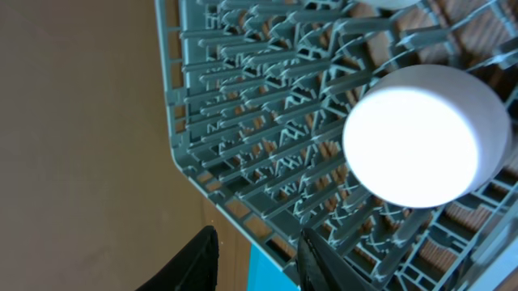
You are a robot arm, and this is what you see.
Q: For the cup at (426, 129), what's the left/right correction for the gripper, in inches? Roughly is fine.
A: Right 5in.
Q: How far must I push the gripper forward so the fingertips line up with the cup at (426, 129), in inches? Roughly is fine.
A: 4in.
